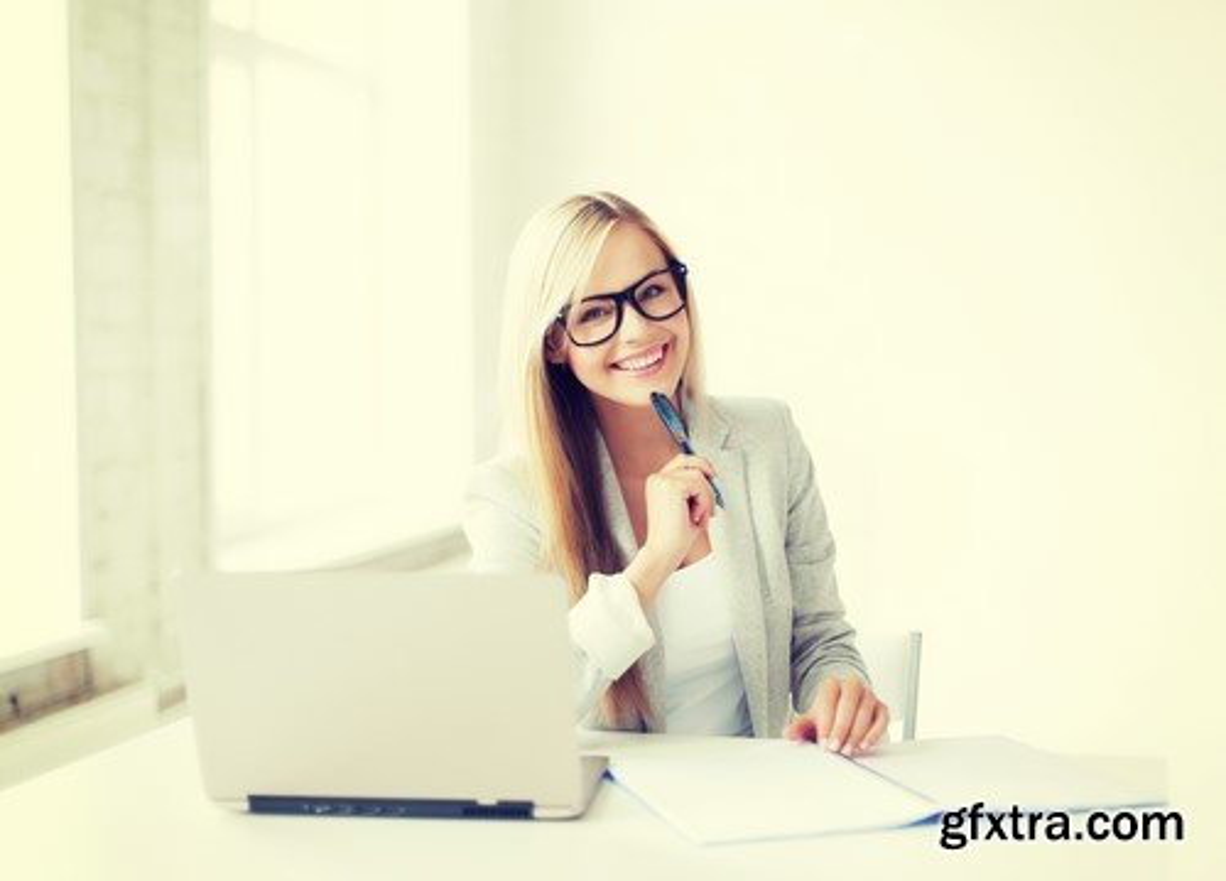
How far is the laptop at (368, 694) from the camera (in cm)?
122.9
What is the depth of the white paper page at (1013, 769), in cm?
135.1
